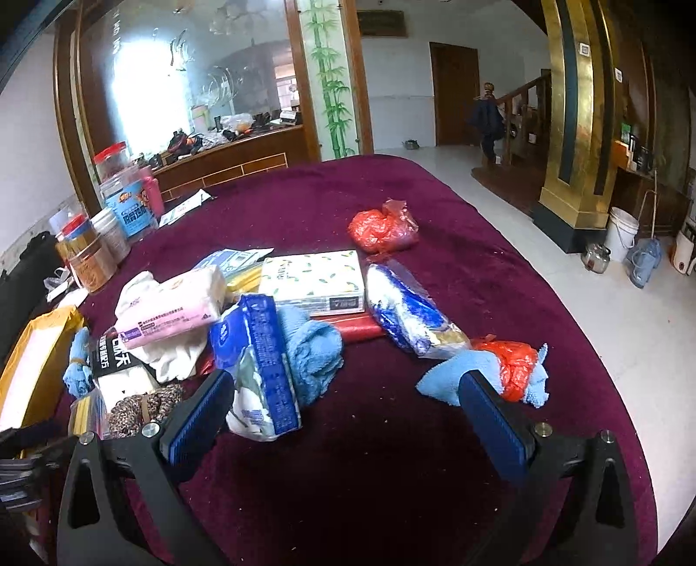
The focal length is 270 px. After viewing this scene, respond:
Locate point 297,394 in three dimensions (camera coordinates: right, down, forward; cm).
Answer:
(-2.9, 5.8, 14.4)

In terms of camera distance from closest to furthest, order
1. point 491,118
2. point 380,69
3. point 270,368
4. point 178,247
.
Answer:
point 270,368 < point 178,247 < point 491,118 < point 380,69

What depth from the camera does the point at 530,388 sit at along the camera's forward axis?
0.411 ft

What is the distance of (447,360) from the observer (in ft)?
0.48

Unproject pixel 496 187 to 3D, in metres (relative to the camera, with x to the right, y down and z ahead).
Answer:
(1.477, -1.040, 2.200)

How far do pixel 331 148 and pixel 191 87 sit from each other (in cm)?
83.6

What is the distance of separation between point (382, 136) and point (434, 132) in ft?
3.04

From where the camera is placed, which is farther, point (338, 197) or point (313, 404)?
point (338, 197)

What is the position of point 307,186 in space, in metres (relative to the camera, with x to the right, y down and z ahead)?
(-0.077, -0.209, 0.493)

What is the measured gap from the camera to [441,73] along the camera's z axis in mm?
3019

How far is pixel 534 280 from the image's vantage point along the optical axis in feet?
0.69

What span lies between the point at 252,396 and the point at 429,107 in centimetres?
476.6

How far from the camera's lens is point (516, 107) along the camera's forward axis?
2.09 meters

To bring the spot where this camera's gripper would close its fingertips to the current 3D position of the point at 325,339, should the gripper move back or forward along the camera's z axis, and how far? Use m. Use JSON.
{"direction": "forward", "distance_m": 0.033}

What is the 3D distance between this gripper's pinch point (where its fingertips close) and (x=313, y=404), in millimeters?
50

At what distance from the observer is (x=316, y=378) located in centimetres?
15.9

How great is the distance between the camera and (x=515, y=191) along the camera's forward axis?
2.01 metres

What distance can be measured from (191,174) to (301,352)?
125.7cm

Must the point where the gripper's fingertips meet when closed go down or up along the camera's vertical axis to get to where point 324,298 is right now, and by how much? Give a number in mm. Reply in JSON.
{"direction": "up", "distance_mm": 33}

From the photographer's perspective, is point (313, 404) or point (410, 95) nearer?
point (313, 404)

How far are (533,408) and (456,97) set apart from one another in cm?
487.3

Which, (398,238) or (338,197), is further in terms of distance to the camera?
(338,197)

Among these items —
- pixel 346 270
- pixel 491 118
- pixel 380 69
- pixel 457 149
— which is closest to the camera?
pixel 346 270

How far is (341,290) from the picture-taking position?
17.6cm

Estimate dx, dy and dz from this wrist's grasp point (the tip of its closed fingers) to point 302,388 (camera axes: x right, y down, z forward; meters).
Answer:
(-0.027, 0.018, 0.017)

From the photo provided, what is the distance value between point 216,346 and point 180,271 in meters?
0.23

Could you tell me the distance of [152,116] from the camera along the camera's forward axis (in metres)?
0.92
